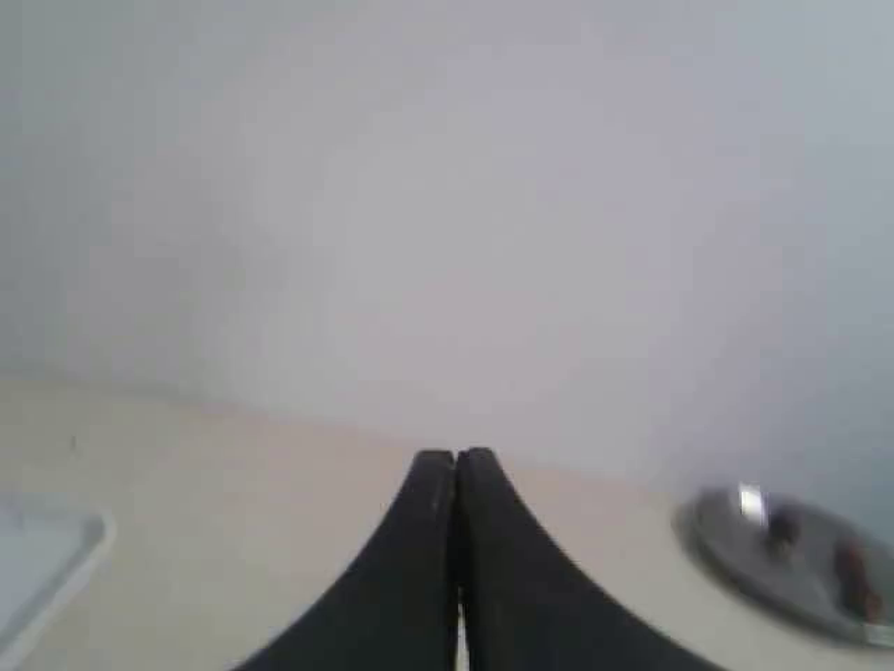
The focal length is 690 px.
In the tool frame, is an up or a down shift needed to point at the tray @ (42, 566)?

down

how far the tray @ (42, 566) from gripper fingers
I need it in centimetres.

approx. 42.9 centimetres

